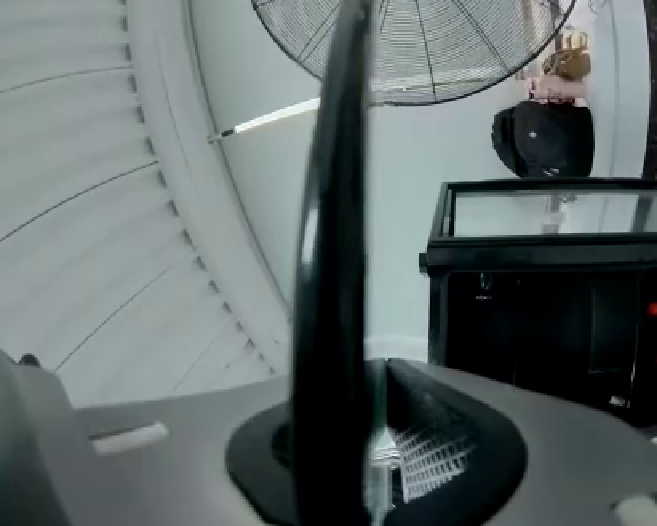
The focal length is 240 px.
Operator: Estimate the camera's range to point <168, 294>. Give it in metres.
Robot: 1.71 meters
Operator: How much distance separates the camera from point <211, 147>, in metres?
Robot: 1.65 meters
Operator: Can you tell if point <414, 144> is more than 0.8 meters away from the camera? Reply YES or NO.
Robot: YES
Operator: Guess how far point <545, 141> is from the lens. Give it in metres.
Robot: 0.64 meters
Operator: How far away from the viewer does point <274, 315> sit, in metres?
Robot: 2.32 meters
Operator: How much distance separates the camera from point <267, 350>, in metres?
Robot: 2.43 meters
